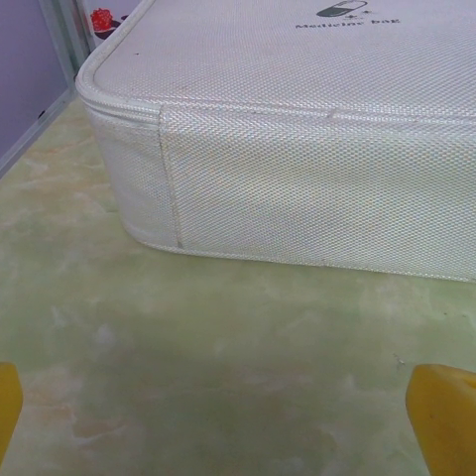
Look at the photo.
Query: Vertical misalignment, gripper frame, to the white box located at (271, 131): how much and which way? Report lengths in centimetres.
Result: 3.4 cm up
Query: gripper has to go left to reach the white box located at (271, 131)? Answer yes or no.
Result: no
Query: In this picture, how far from the camera is the white box located at (271, 131)? Report lengths in centimetres.
Result: ~15.5 cm
